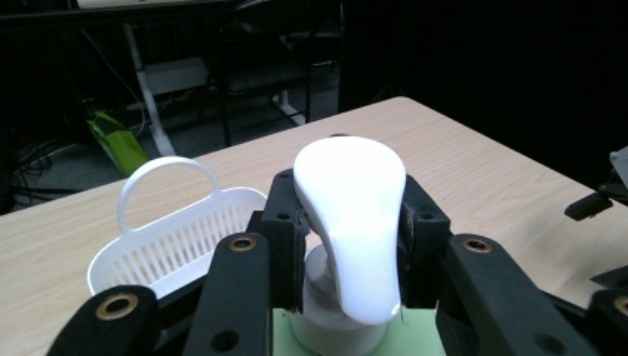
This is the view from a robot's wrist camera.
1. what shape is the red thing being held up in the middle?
it's white, not red, with a rounded top
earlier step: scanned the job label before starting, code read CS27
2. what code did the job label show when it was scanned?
the job label's code was CS27.
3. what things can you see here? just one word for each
basket, table, gripper, chair
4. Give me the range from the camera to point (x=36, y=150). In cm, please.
160.2 centimetres
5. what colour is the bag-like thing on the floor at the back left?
it's bright green.
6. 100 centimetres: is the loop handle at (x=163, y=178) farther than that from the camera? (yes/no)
No
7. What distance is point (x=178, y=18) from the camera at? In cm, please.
97.2 centimetres
